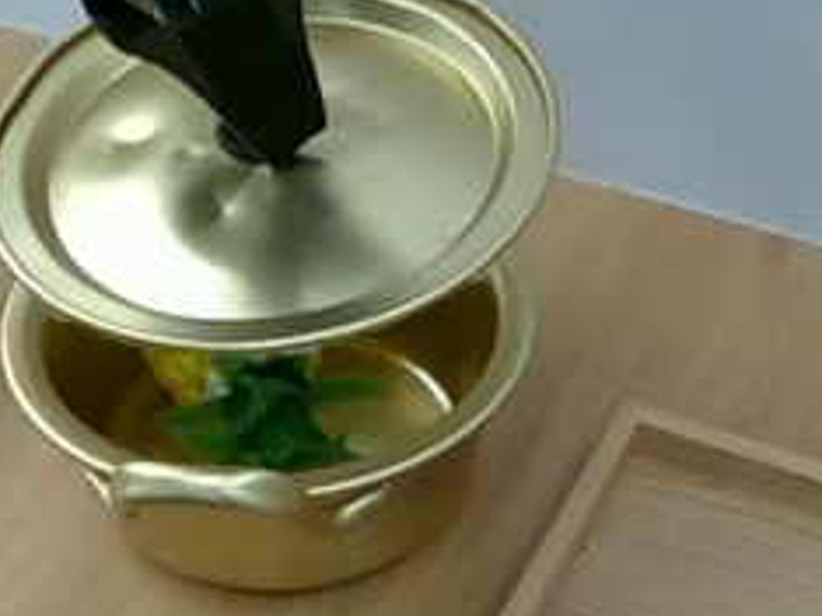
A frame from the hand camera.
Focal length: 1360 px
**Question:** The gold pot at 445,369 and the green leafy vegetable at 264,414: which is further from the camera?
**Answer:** The gold pot, I'd say.

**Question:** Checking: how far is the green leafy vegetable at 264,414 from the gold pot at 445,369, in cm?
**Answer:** Looks like 8.9 cm.

